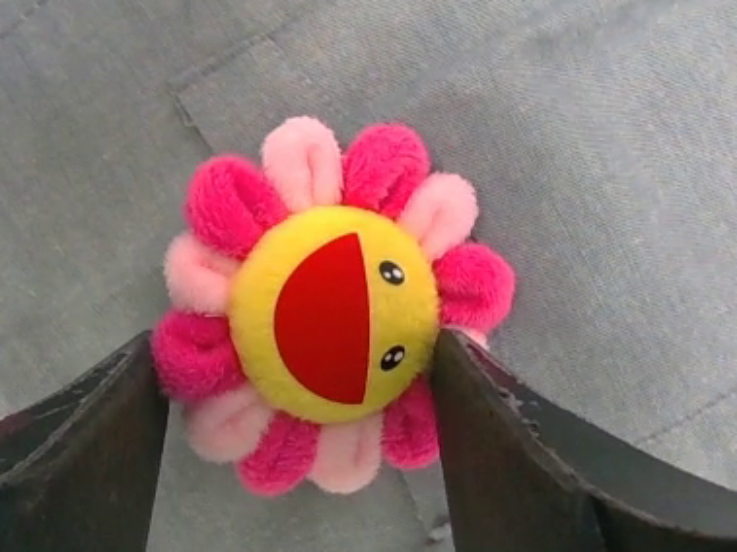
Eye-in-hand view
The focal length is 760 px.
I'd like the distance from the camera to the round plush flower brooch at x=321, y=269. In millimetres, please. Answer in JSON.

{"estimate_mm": 134}

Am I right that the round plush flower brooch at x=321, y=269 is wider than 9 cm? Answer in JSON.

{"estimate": false}

